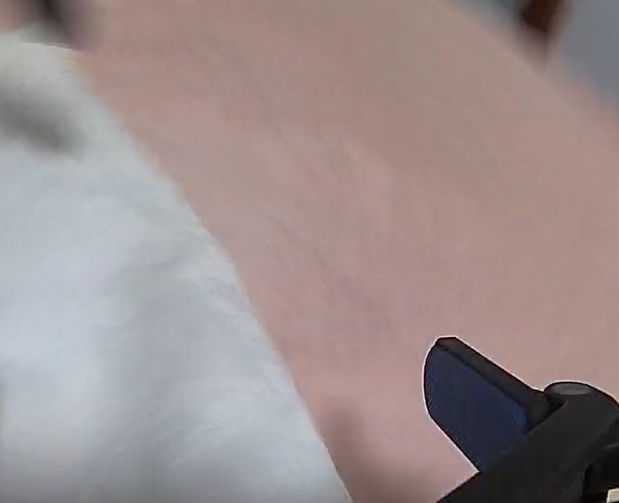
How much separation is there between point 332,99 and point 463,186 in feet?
0.28

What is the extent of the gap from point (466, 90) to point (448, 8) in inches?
4.98

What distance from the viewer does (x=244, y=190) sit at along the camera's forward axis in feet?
0.94

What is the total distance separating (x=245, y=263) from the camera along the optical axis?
0.842 ft

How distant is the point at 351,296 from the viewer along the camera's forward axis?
261 millimetres

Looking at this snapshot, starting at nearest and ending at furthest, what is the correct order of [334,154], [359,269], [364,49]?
1. [359,269]
2. [334,154]
3. [364,49]

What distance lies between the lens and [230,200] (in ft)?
0.92

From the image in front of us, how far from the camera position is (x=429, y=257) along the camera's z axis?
0.29 m

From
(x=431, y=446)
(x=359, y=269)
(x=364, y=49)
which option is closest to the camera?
(x=431, y=446)

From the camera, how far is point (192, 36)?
1.239ft

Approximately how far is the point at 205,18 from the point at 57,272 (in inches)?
9.24

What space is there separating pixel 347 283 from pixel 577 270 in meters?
0.12

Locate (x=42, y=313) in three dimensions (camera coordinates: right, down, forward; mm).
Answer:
(-79, 19, 201)

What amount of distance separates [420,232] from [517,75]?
0.663 feet

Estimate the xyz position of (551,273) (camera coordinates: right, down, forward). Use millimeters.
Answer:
(110, 11, 310)

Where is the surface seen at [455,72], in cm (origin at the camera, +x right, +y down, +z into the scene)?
(9.3, -11.0, 42.9)

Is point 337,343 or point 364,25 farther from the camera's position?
point 364,25

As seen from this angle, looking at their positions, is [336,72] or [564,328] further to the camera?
[336,72]

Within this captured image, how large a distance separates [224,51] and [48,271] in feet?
0.66

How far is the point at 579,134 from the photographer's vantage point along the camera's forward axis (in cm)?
41.3

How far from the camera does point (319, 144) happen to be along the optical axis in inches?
13.04

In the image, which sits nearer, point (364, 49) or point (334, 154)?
point (334, 154)

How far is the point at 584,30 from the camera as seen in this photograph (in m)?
1.41
